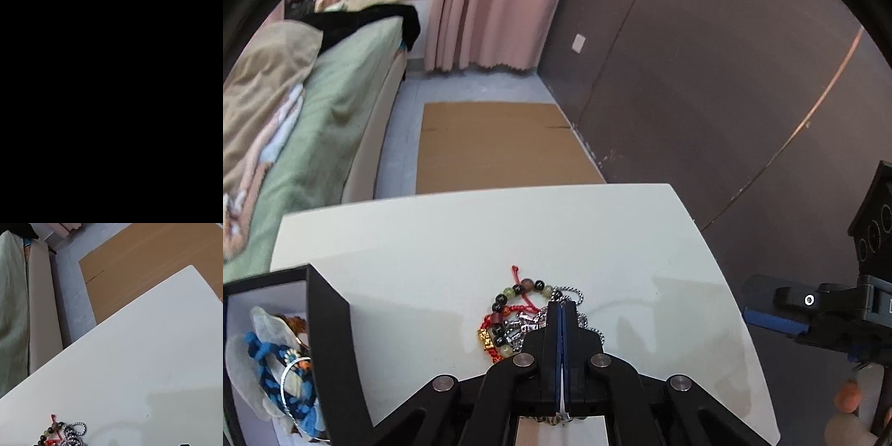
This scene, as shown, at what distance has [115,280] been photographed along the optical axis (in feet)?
3.361

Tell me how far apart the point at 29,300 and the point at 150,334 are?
2.380 feet

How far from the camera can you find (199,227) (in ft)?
2.906

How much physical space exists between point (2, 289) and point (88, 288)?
466 mm

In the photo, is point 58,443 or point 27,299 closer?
point 58,443

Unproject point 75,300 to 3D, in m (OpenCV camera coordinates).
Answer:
(-0.176, -0.176, 1.139)

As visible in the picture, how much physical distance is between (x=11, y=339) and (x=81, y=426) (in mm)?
490

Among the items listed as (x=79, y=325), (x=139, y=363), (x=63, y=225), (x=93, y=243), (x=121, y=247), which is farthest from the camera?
(x=63, y=225)

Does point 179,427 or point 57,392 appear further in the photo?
point 57,392

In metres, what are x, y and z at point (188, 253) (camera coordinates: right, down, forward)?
(0.302, -0.340, 0.851)

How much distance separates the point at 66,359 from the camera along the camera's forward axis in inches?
11.10

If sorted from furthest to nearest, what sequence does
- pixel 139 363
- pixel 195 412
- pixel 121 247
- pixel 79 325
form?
1. pixel 121 247
2. pixel 79 325
3. pixel 139 363
4. pixel 195 412

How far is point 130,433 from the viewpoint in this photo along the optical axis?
0.188 metres

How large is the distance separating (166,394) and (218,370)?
0.048 metres

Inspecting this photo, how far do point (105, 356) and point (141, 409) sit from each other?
0.075 m

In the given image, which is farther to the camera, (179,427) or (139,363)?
(139,363)

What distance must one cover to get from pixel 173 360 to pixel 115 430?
0.084m

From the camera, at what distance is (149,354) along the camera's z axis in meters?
0.213

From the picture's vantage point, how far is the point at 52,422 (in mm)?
250

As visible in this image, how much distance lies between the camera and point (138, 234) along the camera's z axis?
110.3 centimetres

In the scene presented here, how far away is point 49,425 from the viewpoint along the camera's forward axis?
0.823 ft

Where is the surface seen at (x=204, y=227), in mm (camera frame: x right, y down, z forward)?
(395, -493, 869)

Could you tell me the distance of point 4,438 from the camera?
29.4cm
